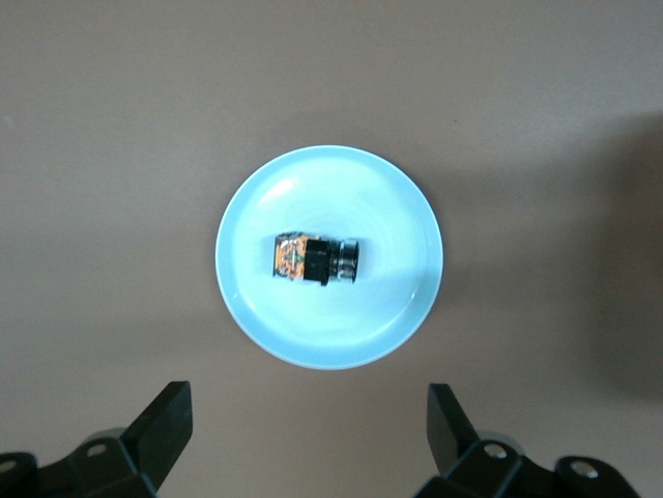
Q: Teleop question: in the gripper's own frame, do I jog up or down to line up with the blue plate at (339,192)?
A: up
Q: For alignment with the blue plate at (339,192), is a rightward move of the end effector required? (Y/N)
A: Y
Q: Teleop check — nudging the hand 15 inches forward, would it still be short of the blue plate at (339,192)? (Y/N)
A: N
